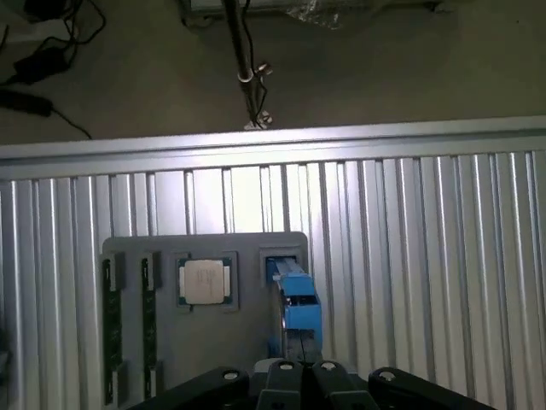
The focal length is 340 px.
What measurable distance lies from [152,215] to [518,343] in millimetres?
398

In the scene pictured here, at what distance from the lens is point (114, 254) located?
31.2 cm

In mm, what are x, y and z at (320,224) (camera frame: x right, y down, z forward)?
(49, 16, 344)

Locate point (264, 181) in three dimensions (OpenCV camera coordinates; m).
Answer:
(-0.009, -0.028, 0.347)

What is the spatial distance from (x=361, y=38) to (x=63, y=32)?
41.28 inches

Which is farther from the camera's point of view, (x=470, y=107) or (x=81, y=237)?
(x=470, y=107)

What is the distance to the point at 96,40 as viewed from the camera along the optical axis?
1.191 meters

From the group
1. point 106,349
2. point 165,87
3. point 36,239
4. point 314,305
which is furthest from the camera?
point 165,87

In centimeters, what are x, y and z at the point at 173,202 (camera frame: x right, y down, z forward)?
(-10.1, -0.6, 34.4)

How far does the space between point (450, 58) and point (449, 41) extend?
0.213ft

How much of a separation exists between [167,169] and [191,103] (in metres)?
0.913

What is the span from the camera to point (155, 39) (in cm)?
119.4

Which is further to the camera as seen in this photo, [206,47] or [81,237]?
[206,47]

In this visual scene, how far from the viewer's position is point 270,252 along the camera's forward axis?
0.313 metres

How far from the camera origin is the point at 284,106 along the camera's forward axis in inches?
46.00

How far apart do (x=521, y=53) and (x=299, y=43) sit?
2.661 ft

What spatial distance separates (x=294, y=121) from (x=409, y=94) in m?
0.420

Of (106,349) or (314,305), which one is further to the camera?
(106,349)

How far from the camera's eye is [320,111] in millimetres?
1170

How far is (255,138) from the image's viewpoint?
0.347 metres

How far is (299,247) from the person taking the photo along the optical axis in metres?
0.330

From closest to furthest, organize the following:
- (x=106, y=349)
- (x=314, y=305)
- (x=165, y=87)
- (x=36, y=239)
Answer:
(x=314, y=305)
(x=106, y=349)
(x=36, y=239)
(x=165, y=87)

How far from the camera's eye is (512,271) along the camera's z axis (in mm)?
345
